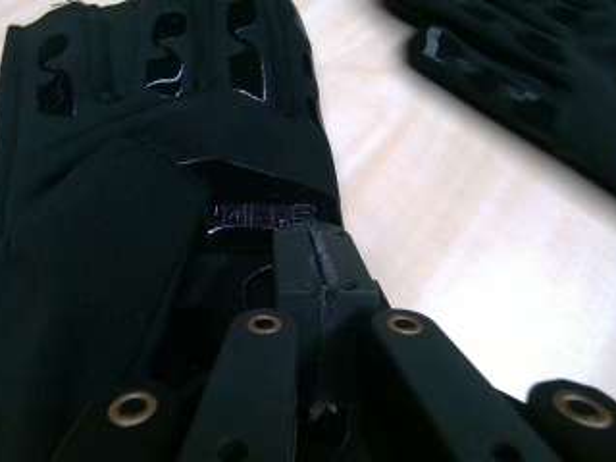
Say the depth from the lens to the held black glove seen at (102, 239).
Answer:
Approximately 3.7 inches
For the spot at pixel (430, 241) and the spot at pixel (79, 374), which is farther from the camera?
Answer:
The spot at pixel (430, 241)
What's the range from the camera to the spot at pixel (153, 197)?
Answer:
Approximately 3.9 inches
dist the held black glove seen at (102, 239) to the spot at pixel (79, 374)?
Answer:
Approximately 1.2 inches
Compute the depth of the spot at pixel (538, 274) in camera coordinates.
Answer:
Approximately 5.3 inches
